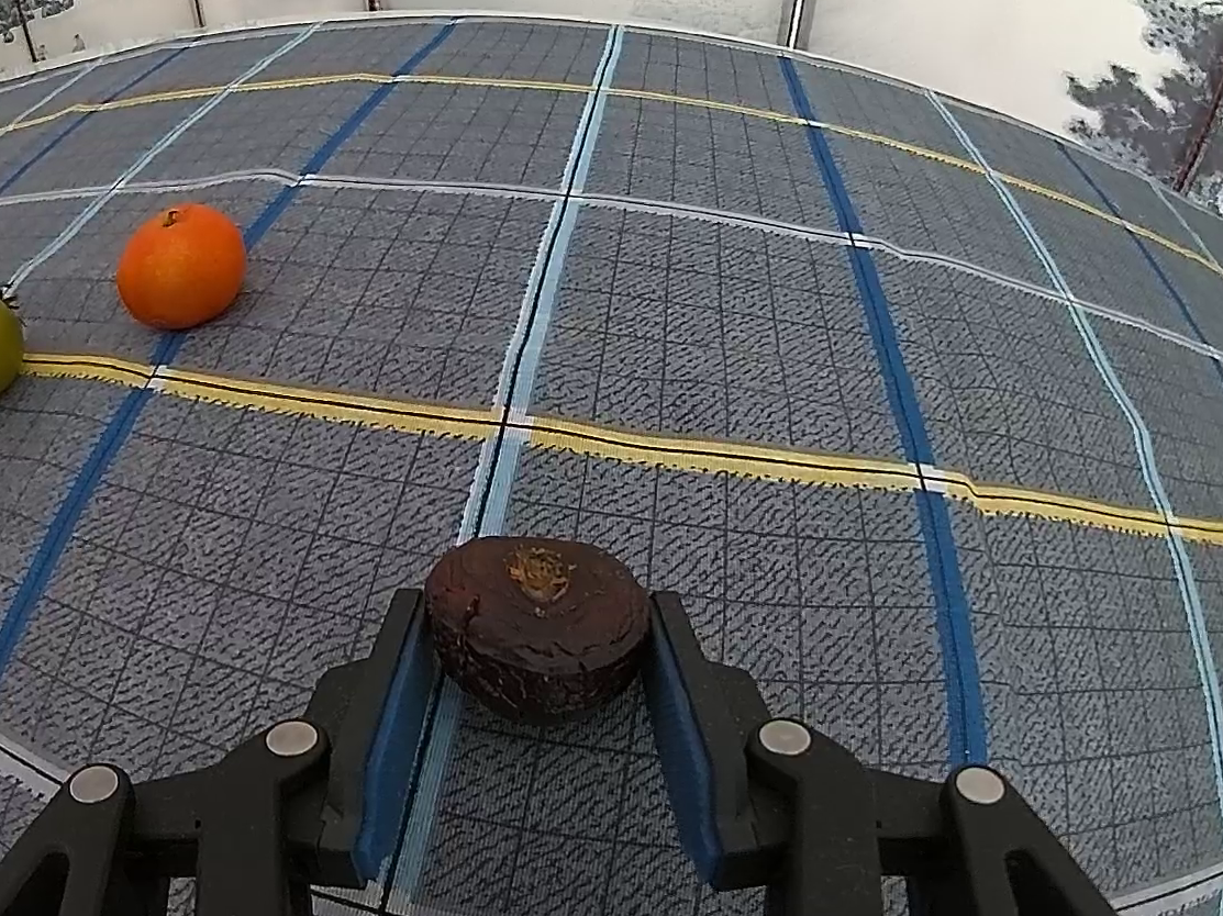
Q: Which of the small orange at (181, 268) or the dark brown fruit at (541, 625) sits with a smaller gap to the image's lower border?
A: the dark brown fruit
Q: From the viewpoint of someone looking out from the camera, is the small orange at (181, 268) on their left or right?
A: left
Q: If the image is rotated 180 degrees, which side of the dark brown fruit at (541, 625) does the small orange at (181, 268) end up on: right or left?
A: right
